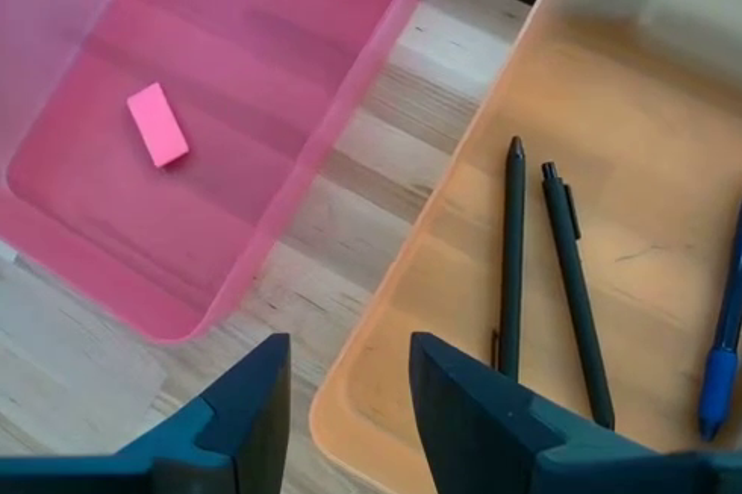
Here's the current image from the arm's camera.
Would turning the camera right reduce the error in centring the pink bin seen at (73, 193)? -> No.
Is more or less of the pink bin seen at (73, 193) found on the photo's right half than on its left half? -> Less.
